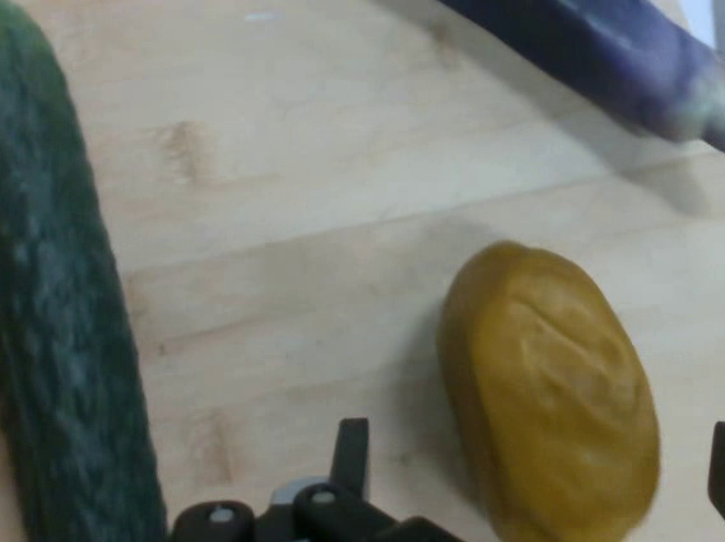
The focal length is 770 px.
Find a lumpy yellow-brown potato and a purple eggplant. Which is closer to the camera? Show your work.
Lumpy yellow-brown potato: at (553, 395), depth ~ 20.6 cm
Purple eggplant: at (610, 56), depth ~ 26.6 cm
Compare the depths: 20.6 < 26.6
Closer: lumpy yellow-brown potato
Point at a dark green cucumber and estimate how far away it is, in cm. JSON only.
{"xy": [64, 355], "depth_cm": 20.6}
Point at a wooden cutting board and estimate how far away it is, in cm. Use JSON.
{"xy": [293, 215], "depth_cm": 27.1}
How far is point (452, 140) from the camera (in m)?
0.285
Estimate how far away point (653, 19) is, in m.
0.265
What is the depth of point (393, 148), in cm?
28.1
